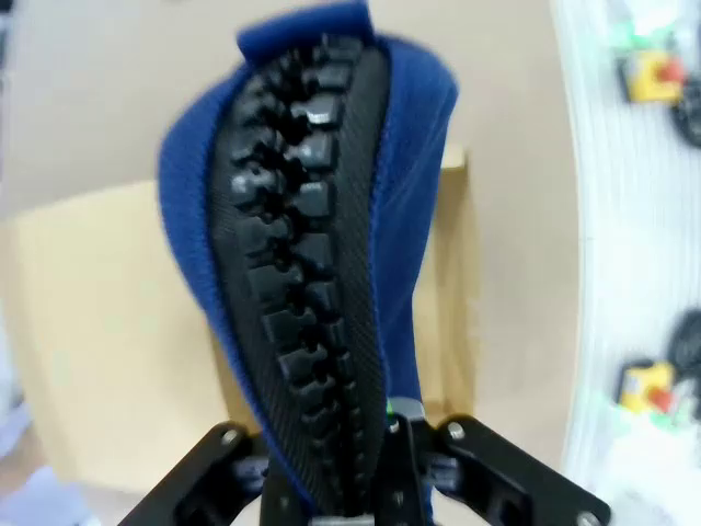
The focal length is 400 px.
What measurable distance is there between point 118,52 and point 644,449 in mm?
893

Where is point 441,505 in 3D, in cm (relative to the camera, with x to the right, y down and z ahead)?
(10.2, 27.0, 38.9)

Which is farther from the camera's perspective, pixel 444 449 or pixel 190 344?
pixel 190 344

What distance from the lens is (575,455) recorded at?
0.544m

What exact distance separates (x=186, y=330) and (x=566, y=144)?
37.1cm

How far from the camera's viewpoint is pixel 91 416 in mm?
259

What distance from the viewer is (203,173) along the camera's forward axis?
0.065 metres

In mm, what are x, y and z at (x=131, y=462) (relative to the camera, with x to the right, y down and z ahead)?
(-183, 160, 264)

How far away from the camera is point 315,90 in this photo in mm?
67

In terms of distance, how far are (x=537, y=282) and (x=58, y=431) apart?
0.465 meters

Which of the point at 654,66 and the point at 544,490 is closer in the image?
the point at 544,490

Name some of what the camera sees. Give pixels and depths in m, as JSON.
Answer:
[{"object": "box", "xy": [99, 350], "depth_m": 0.251}, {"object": "pouch", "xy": [208, 220], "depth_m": 0.067}]

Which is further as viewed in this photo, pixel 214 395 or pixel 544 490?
pixel 214 395

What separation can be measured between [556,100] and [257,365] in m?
0.385

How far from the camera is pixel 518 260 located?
13.75 inches

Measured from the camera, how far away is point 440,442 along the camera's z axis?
0.100 metres

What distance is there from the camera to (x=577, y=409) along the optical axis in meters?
0.531

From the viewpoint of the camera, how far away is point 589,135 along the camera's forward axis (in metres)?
0.470
